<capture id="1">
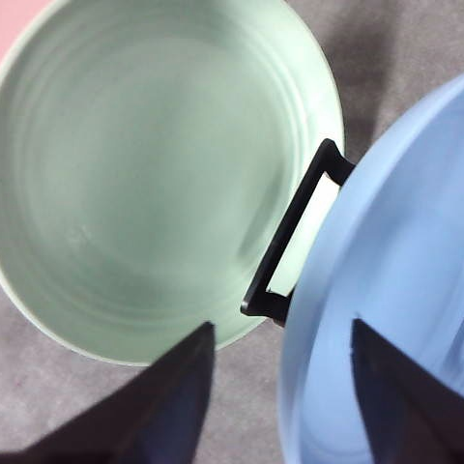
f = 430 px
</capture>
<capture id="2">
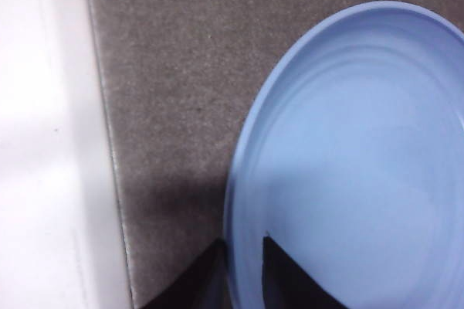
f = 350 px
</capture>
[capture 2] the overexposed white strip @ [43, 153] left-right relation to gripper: Left.
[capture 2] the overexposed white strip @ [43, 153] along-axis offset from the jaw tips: 0.018 m.
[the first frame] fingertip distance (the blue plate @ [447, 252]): 0.115 m.
